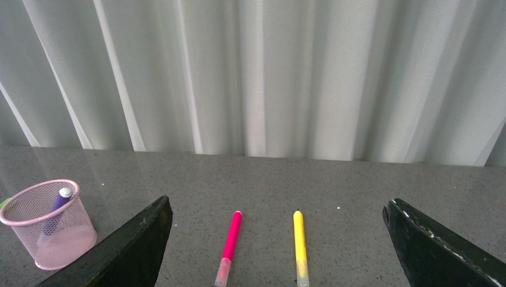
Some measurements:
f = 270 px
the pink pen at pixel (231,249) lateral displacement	left by 0.05 m
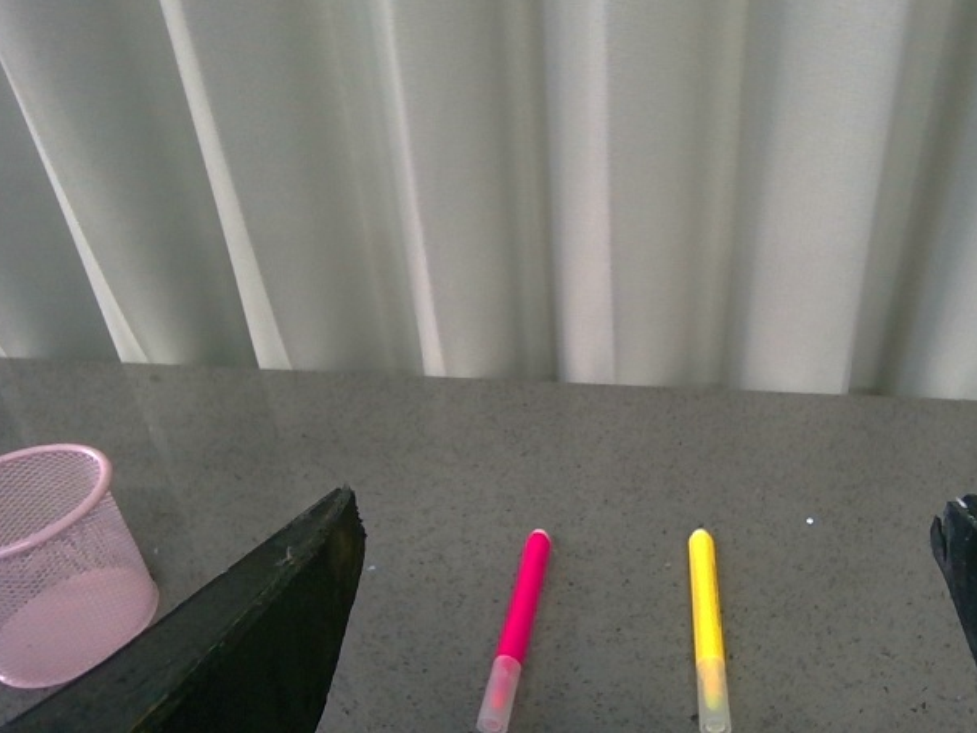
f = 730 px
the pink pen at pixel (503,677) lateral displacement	left by 0.05 m
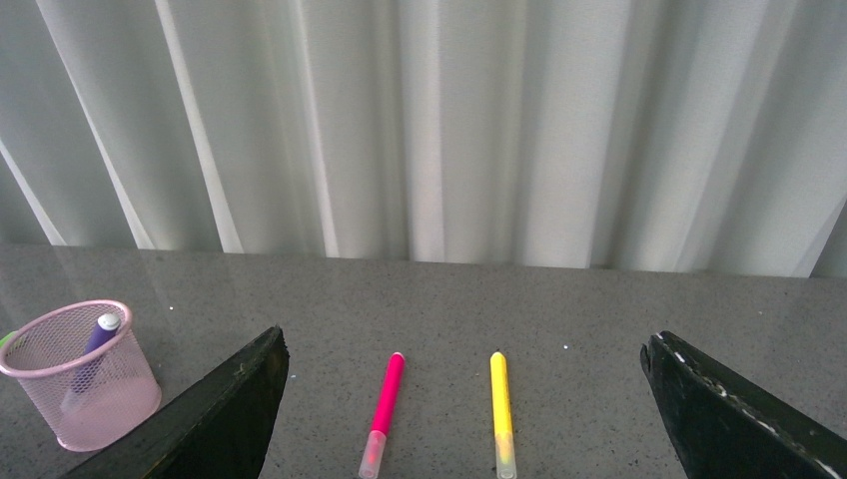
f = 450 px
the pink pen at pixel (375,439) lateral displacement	left by 0.05 m
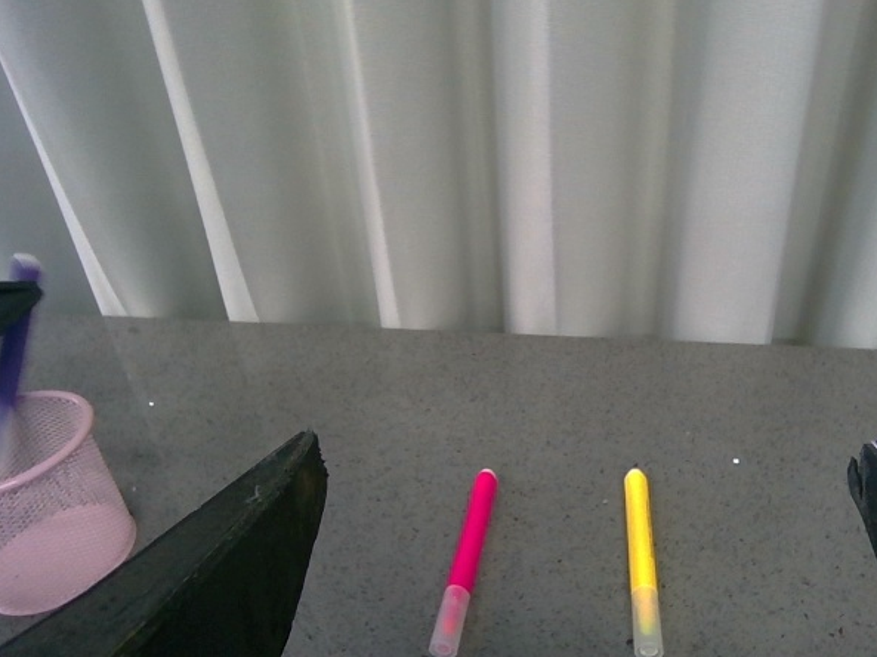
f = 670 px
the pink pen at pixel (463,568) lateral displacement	left by 0.05 m
